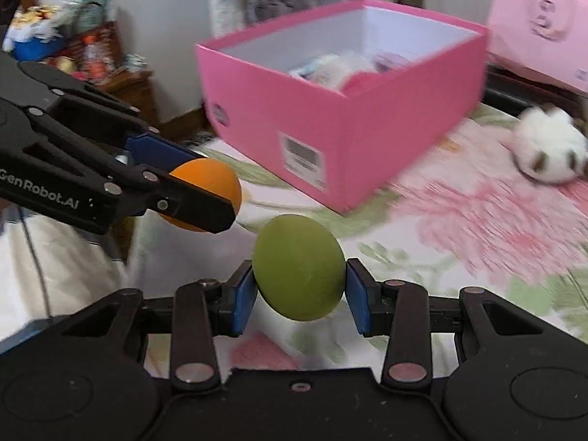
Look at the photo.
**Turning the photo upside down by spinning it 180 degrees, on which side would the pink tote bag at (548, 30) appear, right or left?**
Left.

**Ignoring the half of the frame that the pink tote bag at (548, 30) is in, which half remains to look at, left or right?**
Left.

